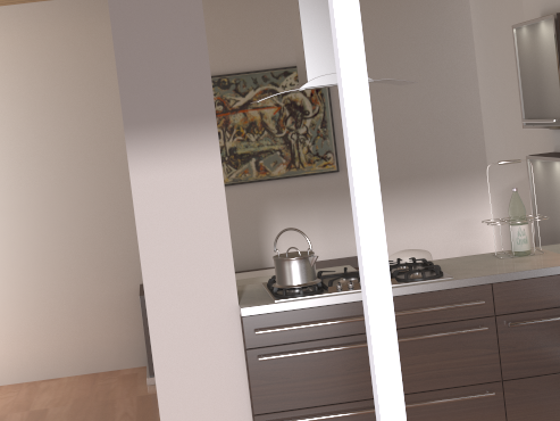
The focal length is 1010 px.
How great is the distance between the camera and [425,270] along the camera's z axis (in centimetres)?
471

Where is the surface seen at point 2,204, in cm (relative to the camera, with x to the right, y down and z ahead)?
(-199, -4, 711)

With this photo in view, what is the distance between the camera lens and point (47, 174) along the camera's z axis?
23.4 ft

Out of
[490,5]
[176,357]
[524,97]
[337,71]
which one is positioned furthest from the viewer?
[490,5]

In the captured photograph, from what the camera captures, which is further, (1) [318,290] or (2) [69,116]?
(2) [69,116]

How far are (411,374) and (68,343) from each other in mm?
3504

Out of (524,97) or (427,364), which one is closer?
(427,364)

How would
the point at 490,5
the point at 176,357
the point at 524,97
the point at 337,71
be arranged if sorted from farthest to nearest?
1. the point at 490,5
2. the point at 524,97
3. the point at 176,357
4. the point at 337,71

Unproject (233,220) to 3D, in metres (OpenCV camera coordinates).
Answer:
(-0.34, 0.07, 7.34)

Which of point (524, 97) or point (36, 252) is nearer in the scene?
point (524, 97)

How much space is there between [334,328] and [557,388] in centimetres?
102

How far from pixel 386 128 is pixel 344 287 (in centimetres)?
315

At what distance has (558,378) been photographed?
14.9 feet

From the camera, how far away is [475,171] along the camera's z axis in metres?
7.54

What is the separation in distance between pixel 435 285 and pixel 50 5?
3.90 metres

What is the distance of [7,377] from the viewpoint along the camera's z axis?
7214mm

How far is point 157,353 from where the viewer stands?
4377 millimetres

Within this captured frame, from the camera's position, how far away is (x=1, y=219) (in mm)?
7116

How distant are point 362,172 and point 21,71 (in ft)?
21.2

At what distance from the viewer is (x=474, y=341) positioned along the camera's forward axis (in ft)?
14.7

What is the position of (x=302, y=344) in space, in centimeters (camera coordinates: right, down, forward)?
(9, 57, 438)

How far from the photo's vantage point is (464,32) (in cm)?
744

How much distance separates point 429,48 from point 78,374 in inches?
137
